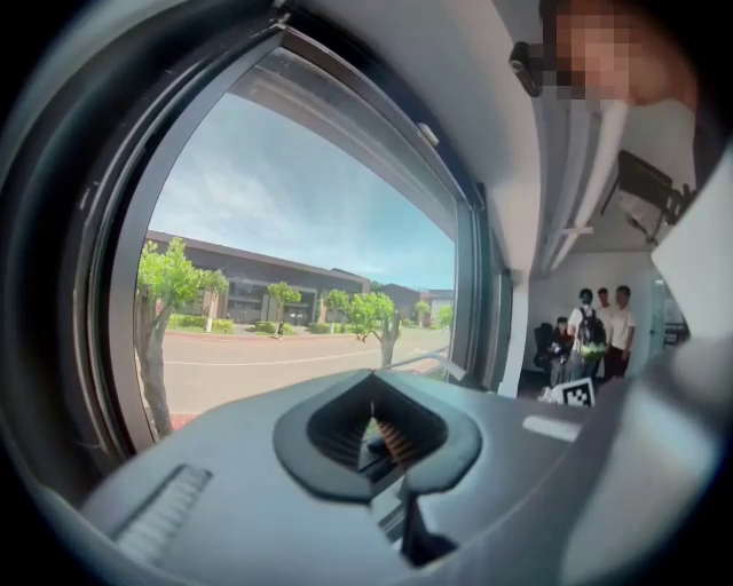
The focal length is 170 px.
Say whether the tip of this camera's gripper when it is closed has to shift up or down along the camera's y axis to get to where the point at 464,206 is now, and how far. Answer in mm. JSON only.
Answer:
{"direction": "up", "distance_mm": 377}

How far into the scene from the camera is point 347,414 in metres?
0.079

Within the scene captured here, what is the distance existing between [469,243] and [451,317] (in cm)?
27.7

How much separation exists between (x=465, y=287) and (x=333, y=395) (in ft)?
1.975

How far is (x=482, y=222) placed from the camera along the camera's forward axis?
1.839 ft

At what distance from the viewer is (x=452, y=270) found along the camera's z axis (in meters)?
0.567

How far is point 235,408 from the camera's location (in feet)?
0.181

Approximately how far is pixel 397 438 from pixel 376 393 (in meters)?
0.031

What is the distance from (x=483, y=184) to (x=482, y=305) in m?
0.478

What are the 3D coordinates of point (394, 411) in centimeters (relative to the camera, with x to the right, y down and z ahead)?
(1.5, 6.6, 8.3)

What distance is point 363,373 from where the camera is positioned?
9.7cm

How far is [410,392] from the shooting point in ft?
0.254

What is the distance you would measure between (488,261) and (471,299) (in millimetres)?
155

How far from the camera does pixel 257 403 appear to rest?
62mm

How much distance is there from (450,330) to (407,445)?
54.7 cm

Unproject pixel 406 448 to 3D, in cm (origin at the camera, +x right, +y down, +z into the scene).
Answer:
(2.2, 8.9, 7.7)

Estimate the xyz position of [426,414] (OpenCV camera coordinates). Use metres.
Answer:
(0.026, 0.054, 0.064)

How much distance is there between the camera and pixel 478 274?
1.796ft

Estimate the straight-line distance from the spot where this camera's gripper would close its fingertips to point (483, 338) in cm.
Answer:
57.9

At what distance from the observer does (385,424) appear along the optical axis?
0.303 feet
